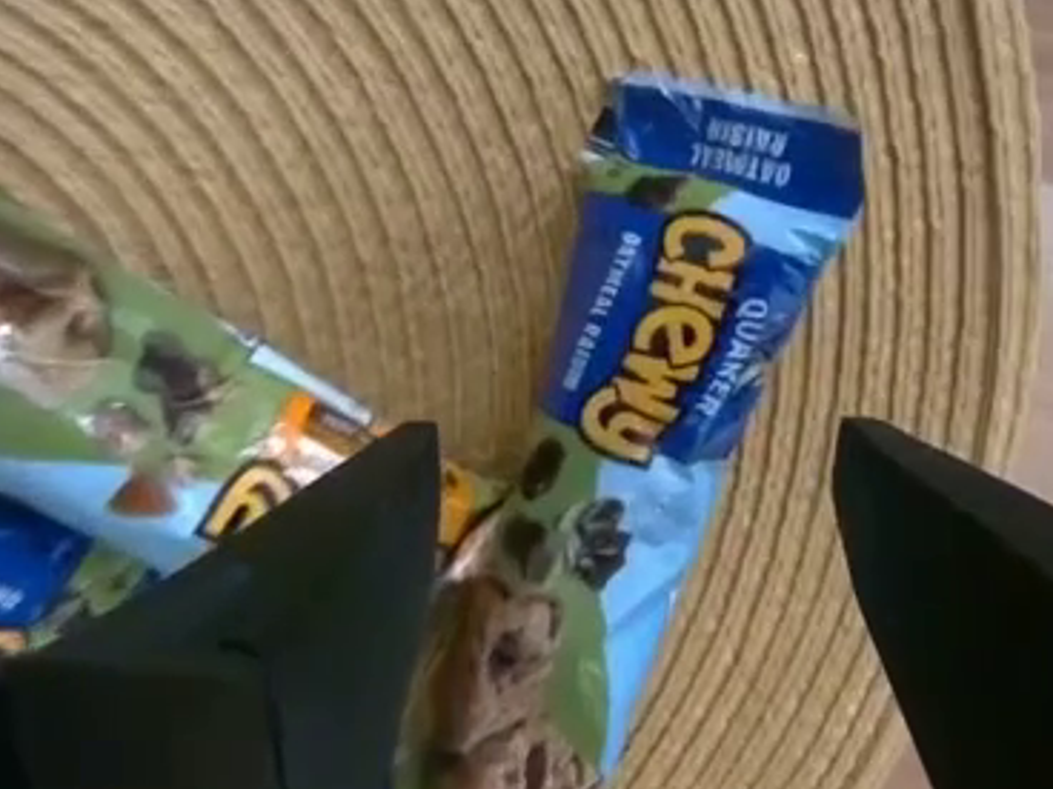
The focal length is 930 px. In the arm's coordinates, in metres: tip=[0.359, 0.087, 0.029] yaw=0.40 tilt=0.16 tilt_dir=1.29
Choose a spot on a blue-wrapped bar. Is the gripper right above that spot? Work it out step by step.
Blue-wrapped bar: at (679, 364)
Spot straight below the gripper: (601, 394)
Error right in the image ~ 0.010 m
Error up in the image ~ 0.004 m
Image right, in the arm's axes = (cos(yaw), sin(yaw)) = (cos(0.40), sin(0.40)) = (0.921, 0.389)
Image up, in the arm's axes = (-sin(yaw), cos(yaw)) = (-0.389, 0.921)
Move = error right * image right + error up * image up = 0.010 * (0.921, 0.389) + 0.004 * (-0.389, 0.921) = (0.008, 0.008) m
Target = tip + move = (0.359, 0.087) + (0.008, 0.008) = (0.367, 0.095) m
Distance to move = sqrt(0.008**2 + 0.008**2) = 0.011 m
Lined up (within 0.02 m)? 0.011 < 0.02, so yes
